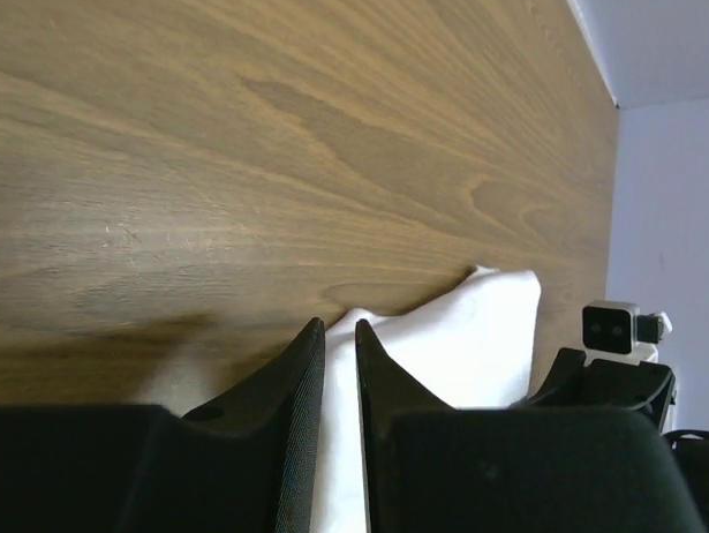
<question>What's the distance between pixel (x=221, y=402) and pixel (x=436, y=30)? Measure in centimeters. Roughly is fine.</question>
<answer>They're about 24 centimeters apart.</answer>
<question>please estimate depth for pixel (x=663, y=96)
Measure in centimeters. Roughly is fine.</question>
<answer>71 centimeters or so.</answer>
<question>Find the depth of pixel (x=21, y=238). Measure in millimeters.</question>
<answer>It's roughly 107 millimeters from the lens.</answer>
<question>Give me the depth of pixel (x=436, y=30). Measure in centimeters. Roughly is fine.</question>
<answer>About 25 centimeters.</answer>
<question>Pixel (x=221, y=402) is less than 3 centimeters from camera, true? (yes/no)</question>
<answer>no</answer>
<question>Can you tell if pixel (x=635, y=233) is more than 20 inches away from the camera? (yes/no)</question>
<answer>yes</answer>
